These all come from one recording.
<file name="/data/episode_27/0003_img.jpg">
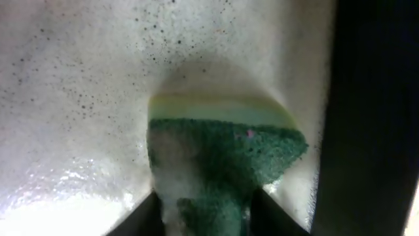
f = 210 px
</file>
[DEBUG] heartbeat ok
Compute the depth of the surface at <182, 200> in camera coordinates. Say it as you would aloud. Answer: three inches
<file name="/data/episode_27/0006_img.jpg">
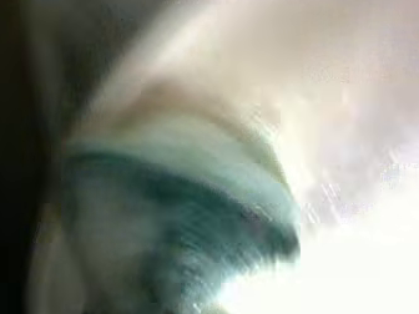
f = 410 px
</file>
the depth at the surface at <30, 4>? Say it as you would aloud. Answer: three inches
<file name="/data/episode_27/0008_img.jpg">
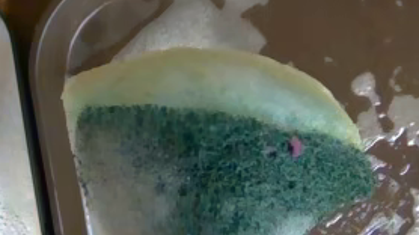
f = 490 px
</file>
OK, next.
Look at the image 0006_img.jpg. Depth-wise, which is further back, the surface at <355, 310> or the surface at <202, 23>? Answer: the surface at <355, 310>
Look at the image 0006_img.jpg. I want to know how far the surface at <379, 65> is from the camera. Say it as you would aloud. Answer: four inches
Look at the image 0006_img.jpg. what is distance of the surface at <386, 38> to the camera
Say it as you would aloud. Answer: four inches
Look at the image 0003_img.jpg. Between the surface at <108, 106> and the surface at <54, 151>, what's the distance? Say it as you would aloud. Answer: one inch
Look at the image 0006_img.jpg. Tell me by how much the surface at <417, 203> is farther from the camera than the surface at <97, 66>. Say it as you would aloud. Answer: one inch
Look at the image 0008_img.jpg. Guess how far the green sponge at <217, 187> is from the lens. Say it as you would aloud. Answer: three inches
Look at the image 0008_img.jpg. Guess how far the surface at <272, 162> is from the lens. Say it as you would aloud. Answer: three inches
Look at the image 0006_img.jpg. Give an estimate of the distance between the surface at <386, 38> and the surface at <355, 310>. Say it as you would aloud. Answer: three inches
